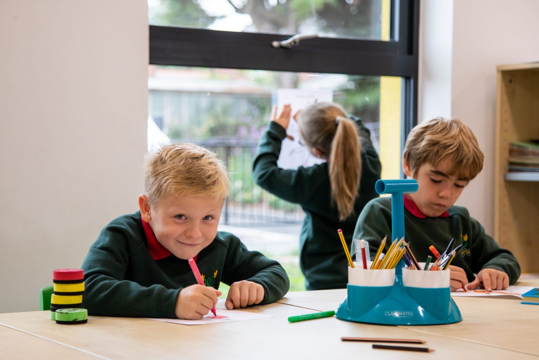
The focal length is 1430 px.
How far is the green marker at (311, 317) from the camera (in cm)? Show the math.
Opposite edges: (287, 320), (335, 313)
Physical size across the view ≈ 11.7 cm
Size in pixels = sqrt((335 - 287)^2 + (320 - 313)^2) = 49 px
Distance = focal length * physical size / size in pixels = 1430 * 11.7 / 49 = 341.4 cm
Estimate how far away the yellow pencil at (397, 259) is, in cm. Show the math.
Opposite edges: (402, 248), (388, 269)
Physical size across the view ≈ 6.0 cm
Size in pixels = sqrt((402 - 388)^2 + (269 - 248)^2) = 25 px
Distance = focal length * physical size / size in pixels = 1430 * 6.0 / 25 = 343.2 cm
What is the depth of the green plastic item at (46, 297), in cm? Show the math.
Opposite edges: (46, 286), (46, 310)
Physical size across the view ≈ 6.2 cm
Size in pixels = 310 - 286 = 24 px
Distance = focal length * physical size / size in pixels = 1430 * 6.2 / 24 = 369.4 cm
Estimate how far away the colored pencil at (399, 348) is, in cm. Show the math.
Opposite edges: (372, 345), (433, 350)
Physical size across the view ≈ 13.7 cm
Size in pixels = sqrt((433 - 372)^2 + (350 - 345)^2) = 61 px
Distance = focal length * physical size / size in pixels = 1430 * 13.7 / 61 = 321.2 cm
